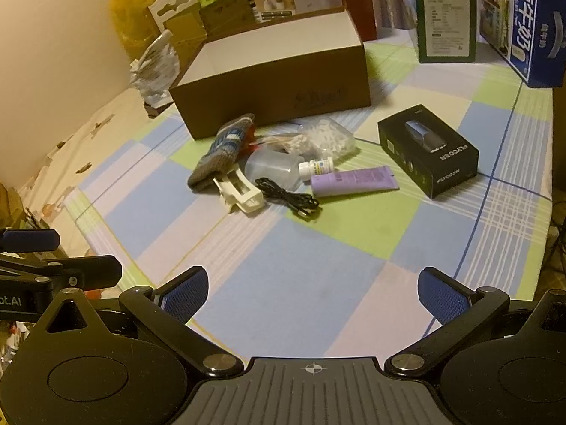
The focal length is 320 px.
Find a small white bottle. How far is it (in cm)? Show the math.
Location: (319, 165)
Edge pixels: (299, 172), (333, 165)
Span in pixels = √((333 − 299)² + (172 − 165)²) = 35 px
True span ≈ 4.8 cm
Depth = focal length × true span / span in pixels = 320 × 4.8 / 35 = 43.9 cm
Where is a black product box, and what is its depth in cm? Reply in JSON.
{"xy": [436, 158], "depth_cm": 37.2}
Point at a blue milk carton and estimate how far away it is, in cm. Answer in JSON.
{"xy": [527, 5], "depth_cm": 41.4}
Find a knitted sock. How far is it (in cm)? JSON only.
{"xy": [224, 150], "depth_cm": 44.8}
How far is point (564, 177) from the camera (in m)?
0.692
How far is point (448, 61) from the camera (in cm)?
60.5
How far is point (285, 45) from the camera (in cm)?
69.2
